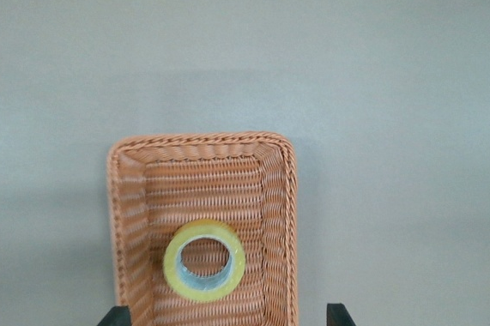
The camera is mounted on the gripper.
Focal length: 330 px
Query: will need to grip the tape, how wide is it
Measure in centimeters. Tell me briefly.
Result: 11.1 centimeters
